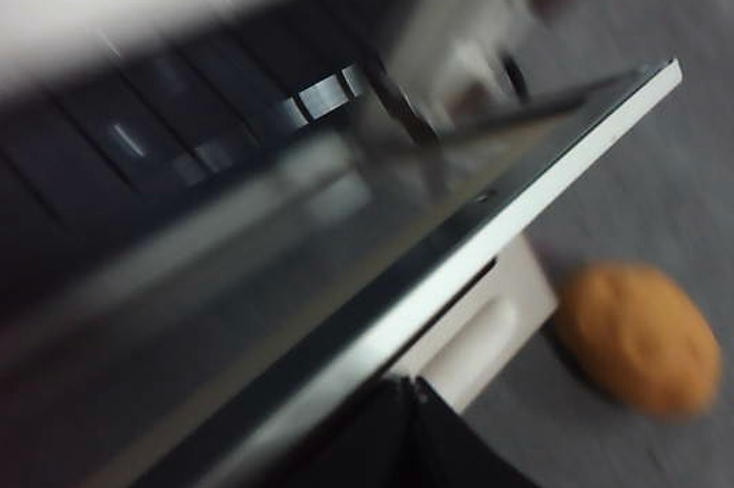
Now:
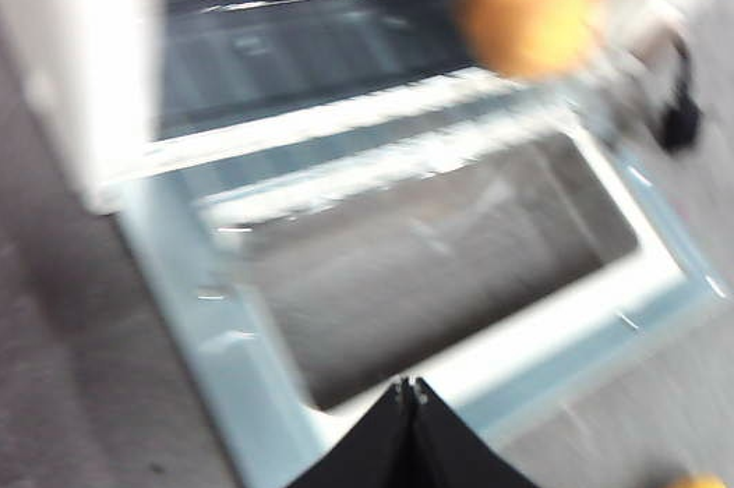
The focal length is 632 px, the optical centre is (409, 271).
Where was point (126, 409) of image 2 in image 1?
out of view
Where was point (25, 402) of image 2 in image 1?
out of view
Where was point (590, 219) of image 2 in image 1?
hidden
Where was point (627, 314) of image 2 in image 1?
hidden
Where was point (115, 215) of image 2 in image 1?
out of view
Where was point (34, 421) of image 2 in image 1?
out of view
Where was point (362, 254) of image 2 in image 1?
hidden
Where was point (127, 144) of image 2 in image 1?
out of view
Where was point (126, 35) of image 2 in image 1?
out of view
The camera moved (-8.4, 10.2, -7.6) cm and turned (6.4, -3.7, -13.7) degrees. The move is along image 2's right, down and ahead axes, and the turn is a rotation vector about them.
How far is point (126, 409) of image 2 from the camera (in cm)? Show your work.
In image 1: out of view, so can't triangulate
Depth ≈ 26.9 cm
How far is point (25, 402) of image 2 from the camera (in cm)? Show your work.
In image 1: out of view, so can't triangulate
Depth ≈ 25.7 cm
